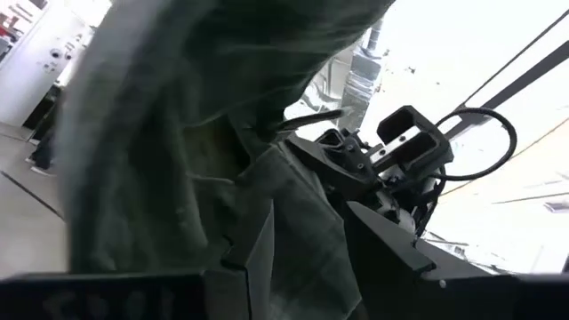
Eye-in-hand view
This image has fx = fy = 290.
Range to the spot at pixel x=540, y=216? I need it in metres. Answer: It's about 3.146 metres away.
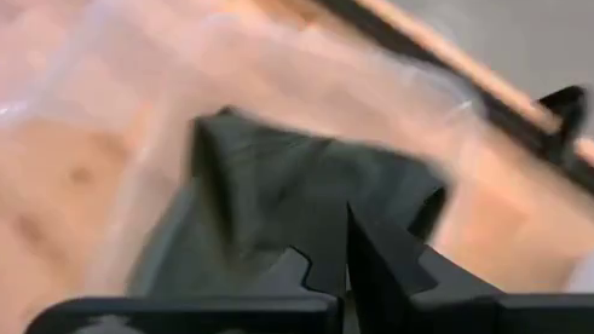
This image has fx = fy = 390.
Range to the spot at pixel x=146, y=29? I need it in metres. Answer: It's about 0.401 metres away.
